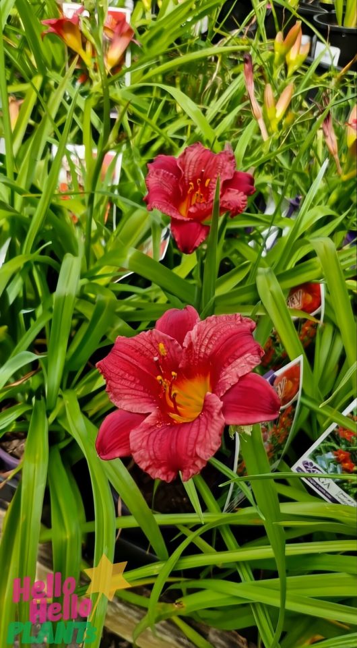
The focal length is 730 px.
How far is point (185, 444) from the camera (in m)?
0.408
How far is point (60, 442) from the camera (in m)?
0.563
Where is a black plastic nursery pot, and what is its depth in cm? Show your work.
Location: (335, 42)
Edges: (323, 13), (352, 71)
Span in pixels = √((352 - 323)² + (71 - 13)²) = 65 px
Actual span ≈ 7.7 cm
Distance from the camera = focal length × actual span / span in pixels = 730 × 7.7 / 65 = 86.5 cm
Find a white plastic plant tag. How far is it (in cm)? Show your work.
Location: (277, 427)
Edges: (231, 509), (302, 358)
Span in pixels = √((302 - 231)² + (509 - 358)²) = 167 px
Actual span ≈ 11.9 cm
Distance from the camera = focal length × actual span / span in pixels = 730 × 11.9 / 167 = 52.0 cm
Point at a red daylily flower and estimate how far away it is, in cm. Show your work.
Location: (182, 391)
Edges: (101, 457), (254, 326)
Span in pixels = √((254 - 101)² + (457 - 326)²) = 201 px
Actual span ≈ 12.3 cm
Distance from the camera = focal length × actual span / span in pixels = 730 × 12.3 / 201 = 44.7 cm
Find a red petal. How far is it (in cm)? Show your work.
Location: (178, 442)
Edges: (135, 460), (223, 422)
Span in pixels = √((223 - 135)² + (460 - 422)²) = 96 px
Actual span ≈ 5.5 cm
Distance from the camera = focal length × actual span / span in pixels = 730 × 5.5 / 96 = 41.8 cm
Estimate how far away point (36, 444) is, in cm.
51.4
